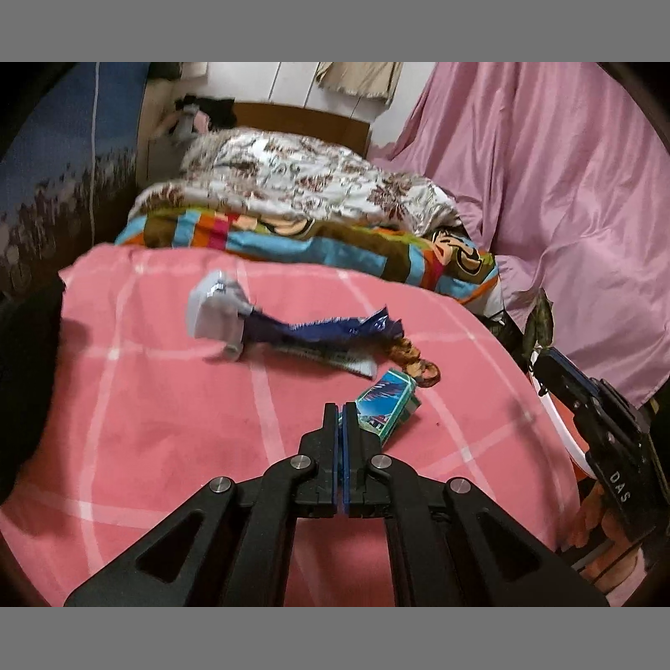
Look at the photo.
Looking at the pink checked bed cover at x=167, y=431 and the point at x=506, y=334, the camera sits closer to the pink checked bed cover at x=167, y=431.
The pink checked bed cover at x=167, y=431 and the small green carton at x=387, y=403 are 0.119 m apart.
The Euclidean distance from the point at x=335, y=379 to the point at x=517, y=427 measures 0.161 m.
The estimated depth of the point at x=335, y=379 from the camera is 0.165 m.
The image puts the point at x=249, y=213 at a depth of 0.579 m.
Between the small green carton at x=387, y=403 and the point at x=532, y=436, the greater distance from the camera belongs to the point at x=532, y=436.
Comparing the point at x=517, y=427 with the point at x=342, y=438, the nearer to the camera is the point at x=342, y=438.
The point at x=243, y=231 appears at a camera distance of 0.501 m.
